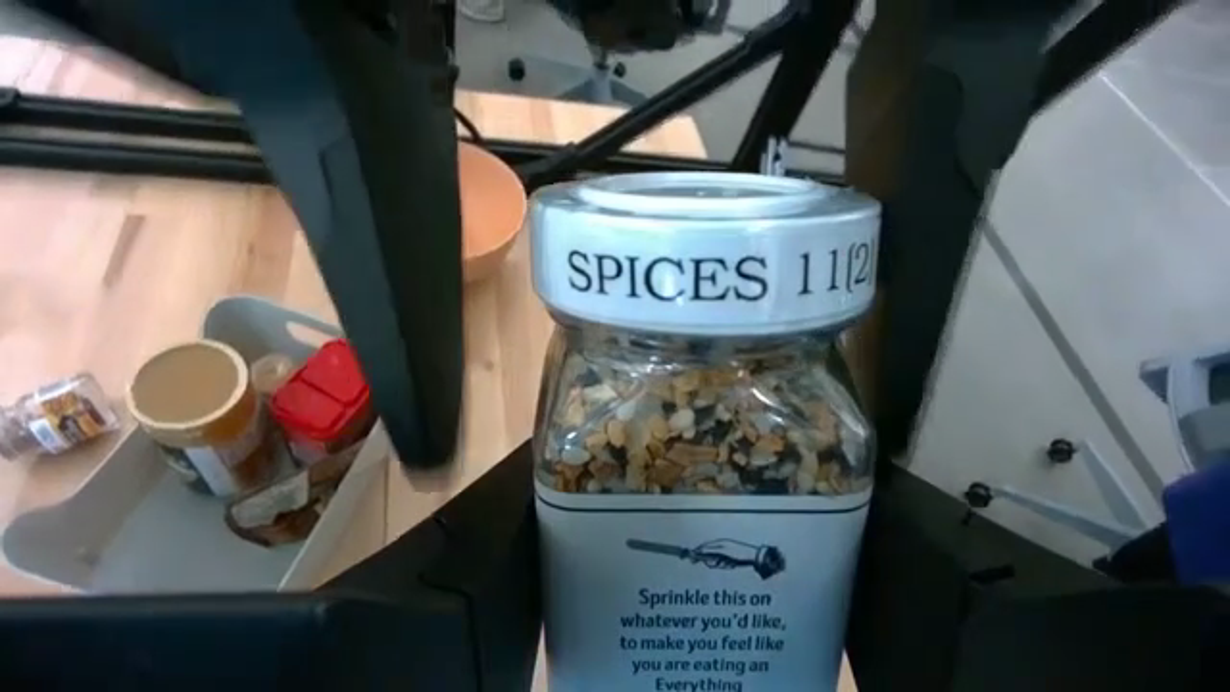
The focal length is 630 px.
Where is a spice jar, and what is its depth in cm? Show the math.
Location: (702, 412)
Endpoints: (535, 432), (873, 432)
Size in the image = 873 - 535 = 338 px
Actual size ≈ 4.2 cm
Depth = focal length × actual size / size in the image = 630 × 4.2 / 338 = 7.8 cm
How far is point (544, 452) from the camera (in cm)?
7.9
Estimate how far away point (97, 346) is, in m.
0.454
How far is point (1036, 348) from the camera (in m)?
2.047
